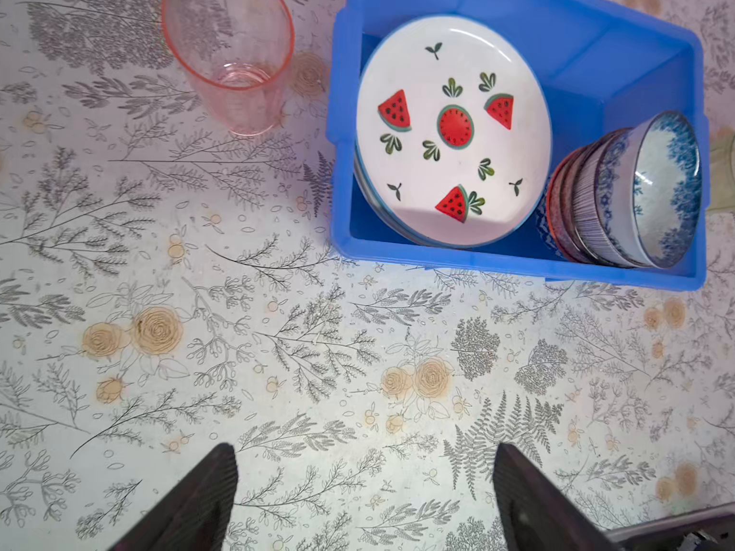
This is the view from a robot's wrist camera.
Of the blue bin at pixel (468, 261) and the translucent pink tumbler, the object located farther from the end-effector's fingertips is the translucent pink tumbler.
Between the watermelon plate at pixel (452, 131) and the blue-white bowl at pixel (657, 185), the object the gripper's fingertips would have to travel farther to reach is the blue-white bowl.
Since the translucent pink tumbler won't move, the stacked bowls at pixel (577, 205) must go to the left in the image to meet it.
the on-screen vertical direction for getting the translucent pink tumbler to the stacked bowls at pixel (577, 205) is down
